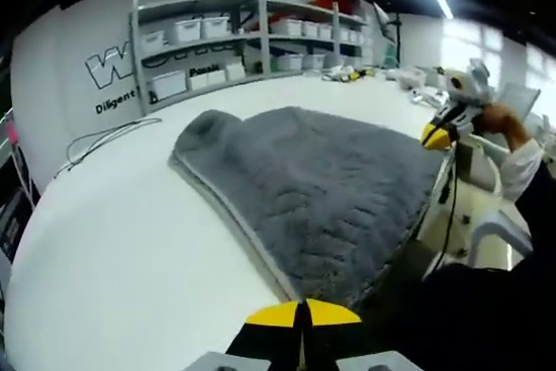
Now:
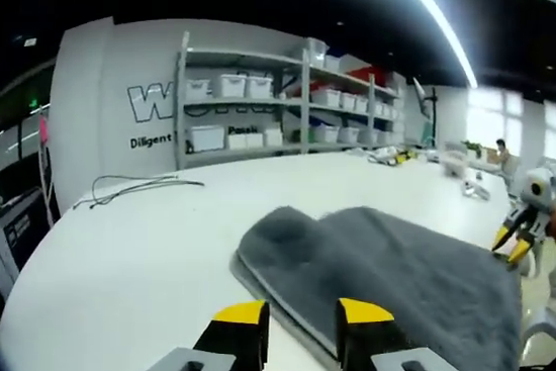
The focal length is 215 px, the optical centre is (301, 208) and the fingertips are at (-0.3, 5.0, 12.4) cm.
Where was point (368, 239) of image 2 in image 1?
[280, 126]
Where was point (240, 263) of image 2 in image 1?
[174, 157]
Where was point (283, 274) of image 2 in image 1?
[201, 154]
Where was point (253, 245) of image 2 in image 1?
[185, 141]
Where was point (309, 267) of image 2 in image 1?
[217, 145]
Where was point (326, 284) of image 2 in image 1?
[229, 156]
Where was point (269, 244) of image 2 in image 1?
[193, 137]
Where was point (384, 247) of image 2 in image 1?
[294, 132]
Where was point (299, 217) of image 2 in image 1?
[218, 114]
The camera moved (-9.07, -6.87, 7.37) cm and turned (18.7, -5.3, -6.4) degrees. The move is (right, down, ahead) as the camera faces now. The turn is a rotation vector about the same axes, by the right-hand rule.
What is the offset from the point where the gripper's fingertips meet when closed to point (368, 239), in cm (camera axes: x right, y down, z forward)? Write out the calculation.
Same point in image 1: (280, 126)
Lens distortion: small
Corrected for the turn = (280, 126) rotated by (-18.7, 5.3, 6.4) degrees = (306, 199)
Parallax in x = 306 - 368 = -62 px
Pixels from centre = 306 - 301 = 5 px
Depth = (focal length * move right - pixels from centre * move ahead) / parallax = (215 * (-9.07) - 5 * 7.37) / (-62) = (-1950.05 - 36.85) / (-62) = -1986.9 / (-62) = 32.0 cm
Right of the camera ≈ 10.5 cm
Down from the camera ≈ 4.8 cm
From the fingertips = (right, down, depth) - fingertips = (10.5, 4.8, 32.0) - (-0.3, 5.0, 12.4) = (10.8, -0.2, 19.6) cm
If I closed now, would that point be between the fingertips? no
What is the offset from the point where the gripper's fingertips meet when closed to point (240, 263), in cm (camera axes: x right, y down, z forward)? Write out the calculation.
Same point in image 1: (174, 157)
Lens distortion: too large to triangulate
Depth by eye ≈ 27.3 cm
Right of the camera ≈ -8.1 cm
Down from the camera ≈ 7.3 cm
From the fingertips = (right, down, depth) - fingertips = (-8.1, 7.3, 27.3) - (-0.3, 5.0, 12.4) = (-7.8, 2.3, 14.9) cm
If I closed now, would that point be between the fingertips? no
